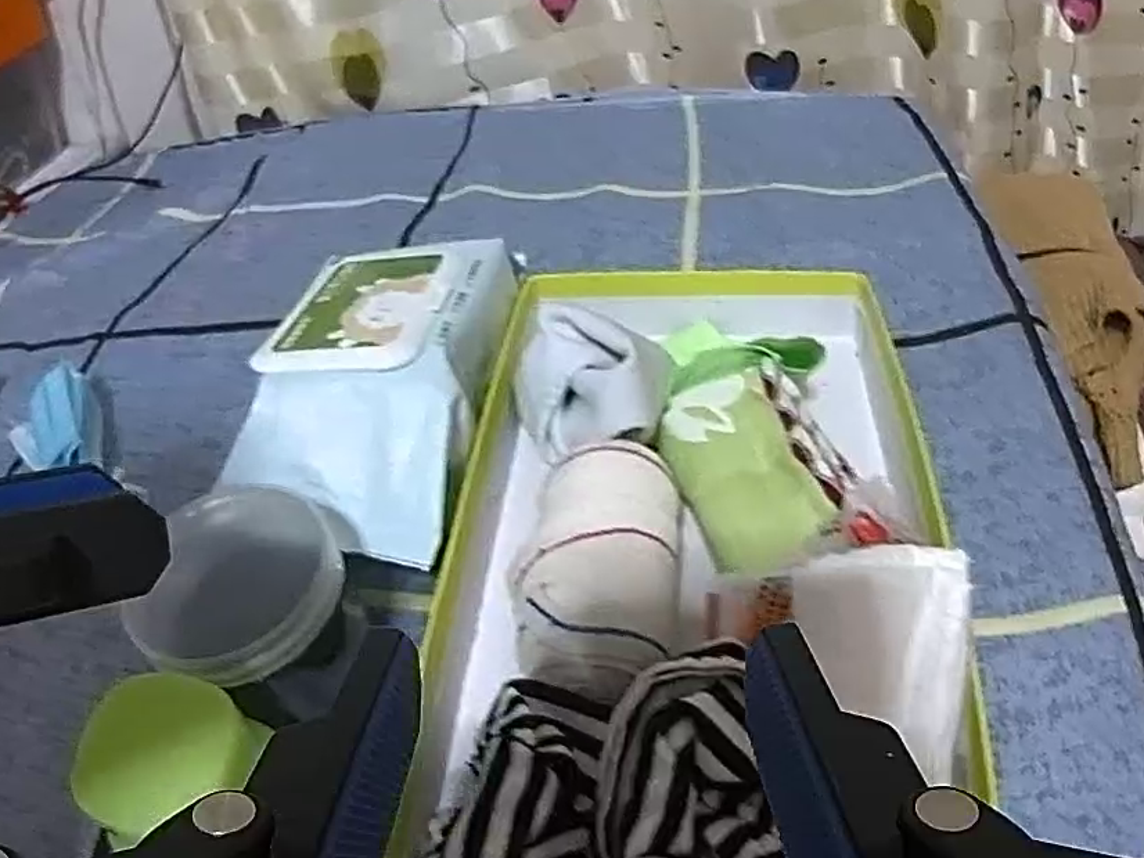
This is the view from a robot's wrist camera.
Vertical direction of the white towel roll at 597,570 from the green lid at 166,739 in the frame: up
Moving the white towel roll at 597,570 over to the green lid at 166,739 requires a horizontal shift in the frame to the left.
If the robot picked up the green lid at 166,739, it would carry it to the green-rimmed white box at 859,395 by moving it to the right in the frame.
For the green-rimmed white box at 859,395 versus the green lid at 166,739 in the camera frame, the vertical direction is up.
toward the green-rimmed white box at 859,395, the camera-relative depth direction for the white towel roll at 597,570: farther
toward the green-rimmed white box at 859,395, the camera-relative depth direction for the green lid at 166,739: farther
